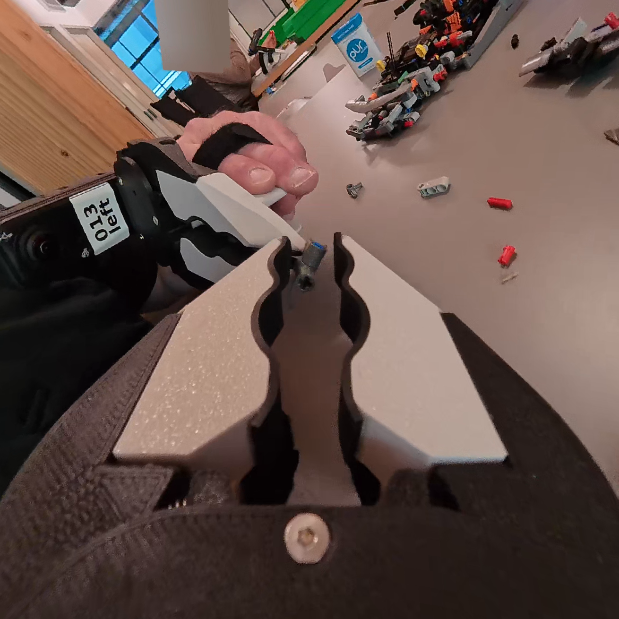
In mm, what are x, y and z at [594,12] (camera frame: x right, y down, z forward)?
(222, -233, 273)

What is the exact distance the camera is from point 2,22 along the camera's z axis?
542 mm

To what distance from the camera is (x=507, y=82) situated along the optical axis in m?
0.296

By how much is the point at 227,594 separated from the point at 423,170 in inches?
12.43

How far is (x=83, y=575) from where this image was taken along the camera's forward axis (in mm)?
49

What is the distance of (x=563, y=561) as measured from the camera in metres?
0.054

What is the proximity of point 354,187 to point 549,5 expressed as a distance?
24.2 cm

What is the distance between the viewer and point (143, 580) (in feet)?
0.161

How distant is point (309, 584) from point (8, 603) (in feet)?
0.122

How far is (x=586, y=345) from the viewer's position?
154 millimetres

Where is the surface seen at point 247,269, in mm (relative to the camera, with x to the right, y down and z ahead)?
(-18, -13, 111)

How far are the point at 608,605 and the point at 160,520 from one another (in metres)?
0.058

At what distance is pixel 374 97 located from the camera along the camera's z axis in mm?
408

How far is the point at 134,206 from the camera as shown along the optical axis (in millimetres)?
237

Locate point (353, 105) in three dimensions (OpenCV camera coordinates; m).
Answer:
(0.049, -0.229, 0.399)

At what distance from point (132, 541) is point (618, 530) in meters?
0.067

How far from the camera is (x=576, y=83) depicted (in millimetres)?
241
